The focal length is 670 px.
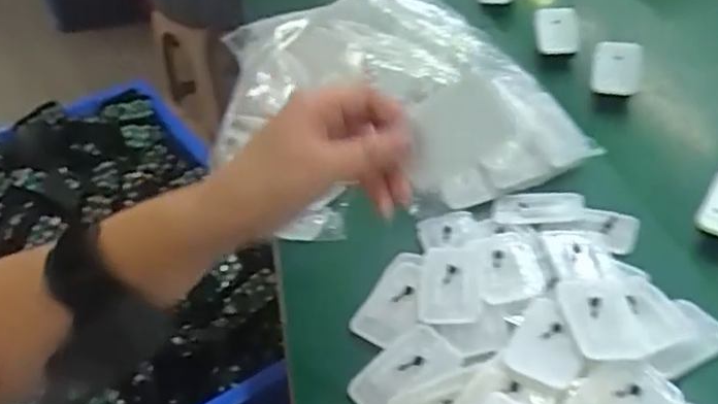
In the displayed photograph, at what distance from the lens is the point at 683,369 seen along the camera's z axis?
15.44 inches

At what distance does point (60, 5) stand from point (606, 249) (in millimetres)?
1672

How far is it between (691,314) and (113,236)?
1.168 ft

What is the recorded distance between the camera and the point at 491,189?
0.540 m

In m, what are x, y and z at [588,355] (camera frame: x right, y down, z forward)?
(0.138, 0.092, 0.393)

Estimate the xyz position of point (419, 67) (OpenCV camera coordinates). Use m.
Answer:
(0.049, -0.109, 0.545)

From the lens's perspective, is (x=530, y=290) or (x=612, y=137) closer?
(x=530, y=290)

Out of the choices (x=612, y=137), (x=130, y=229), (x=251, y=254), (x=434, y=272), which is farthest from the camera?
(x=251, y=254)

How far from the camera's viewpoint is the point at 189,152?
2.773 ft

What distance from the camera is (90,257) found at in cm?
36.8

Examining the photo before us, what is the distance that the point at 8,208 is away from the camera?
76.7 cm

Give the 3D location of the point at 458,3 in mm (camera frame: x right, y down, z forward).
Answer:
(116, -230, 777)

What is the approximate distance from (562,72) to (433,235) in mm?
278

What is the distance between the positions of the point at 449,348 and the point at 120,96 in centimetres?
63.3

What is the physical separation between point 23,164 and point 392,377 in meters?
0.589

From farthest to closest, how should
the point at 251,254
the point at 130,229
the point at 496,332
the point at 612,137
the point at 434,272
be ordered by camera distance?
the point at 251,254 > the point at 612,137 > the point at 434,272 > the point at 496,332 > the point at 130,229

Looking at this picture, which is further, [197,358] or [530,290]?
[197,358]

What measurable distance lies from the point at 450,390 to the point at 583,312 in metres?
0.098

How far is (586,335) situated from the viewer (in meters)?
0.404

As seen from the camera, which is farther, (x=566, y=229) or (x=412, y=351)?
(x=566, y=229)

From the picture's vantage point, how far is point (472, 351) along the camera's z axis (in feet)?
1.379

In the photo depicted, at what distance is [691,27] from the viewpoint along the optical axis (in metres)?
0.689

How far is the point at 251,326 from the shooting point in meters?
0.664
